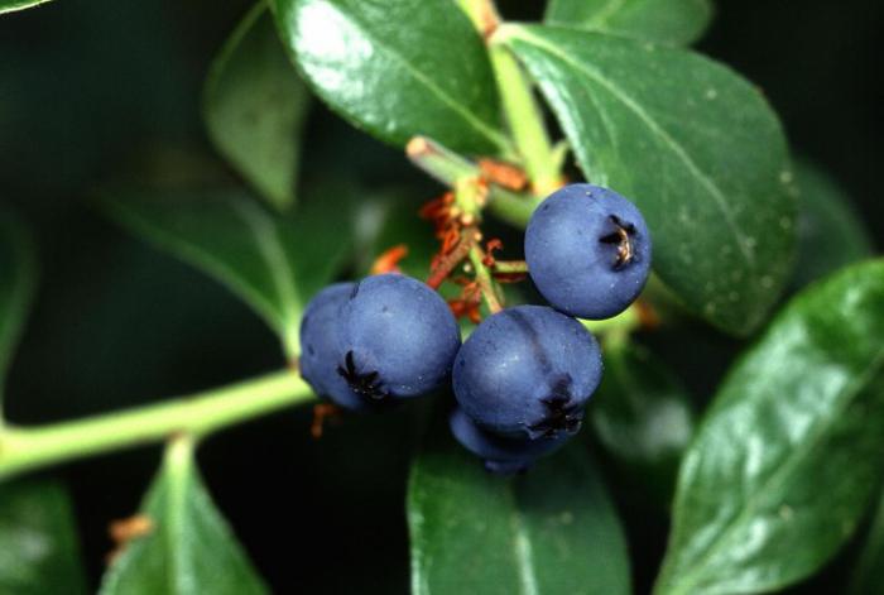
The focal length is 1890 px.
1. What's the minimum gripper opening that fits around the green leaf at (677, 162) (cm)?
1.1cm
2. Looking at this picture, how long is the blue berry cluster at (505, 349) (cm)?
2.0cm
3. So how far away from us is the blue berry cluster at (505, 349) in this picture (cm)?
10.8cm
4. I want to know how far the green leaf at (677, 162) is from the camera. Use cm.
12.4cm
